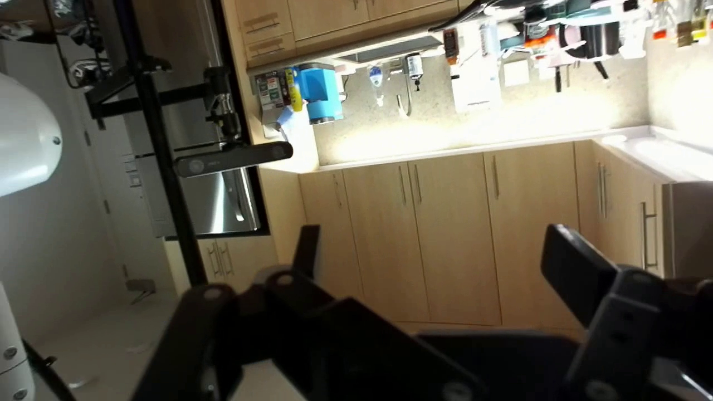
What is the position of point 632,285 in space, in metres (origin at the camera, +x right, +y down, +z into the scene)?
(0.075, 0.023, 0.113)

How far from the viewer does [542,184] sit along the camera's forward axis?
2.053 meters

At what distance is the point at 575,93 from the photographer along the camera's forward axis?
2170mm

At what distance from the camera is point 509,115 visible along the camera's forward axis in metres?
2.310

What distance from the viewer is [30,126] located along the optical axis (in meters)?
0.373

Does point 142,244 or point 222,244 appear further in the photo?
point 142,244

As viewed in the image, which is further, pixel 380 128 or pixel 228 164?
pixel 380 128

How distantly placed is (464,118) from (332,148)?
0.882m

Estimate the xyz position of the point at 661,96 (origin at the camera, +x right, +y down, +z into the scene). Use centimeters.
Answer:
(140.0, -48.9, 189.4)

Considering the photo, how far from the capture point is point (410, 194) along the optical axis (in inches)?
92.40

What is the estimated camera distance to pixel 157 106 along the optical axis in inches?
24.79

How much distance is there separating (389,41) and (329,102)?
0.482 metres

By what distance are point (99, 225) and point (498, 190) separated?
354.0cm

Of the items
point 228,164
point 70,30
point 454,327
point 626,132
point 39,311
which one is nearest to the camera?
point 228,164

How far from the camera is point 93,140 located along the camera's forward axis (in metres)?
3.673

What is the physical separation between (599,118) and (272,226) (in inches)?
73.43

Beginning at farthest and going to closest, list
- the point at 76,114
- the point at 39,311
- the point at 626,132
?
the point at 76,114 > the point at 39,311 > the point at 626,132

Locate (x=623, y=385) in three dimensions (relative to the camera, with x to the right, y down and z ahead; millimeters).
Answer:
(45, 32, 70)

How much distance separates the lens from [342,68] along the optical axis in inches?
96.65

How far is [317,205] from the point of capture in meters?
2.595

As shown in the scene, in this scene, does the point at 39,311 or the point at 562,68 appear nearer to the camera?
the point at 562,68

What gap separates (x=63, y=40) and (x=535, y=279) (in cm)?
331.3

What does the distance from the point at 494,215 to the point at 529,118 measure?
23.32 inches
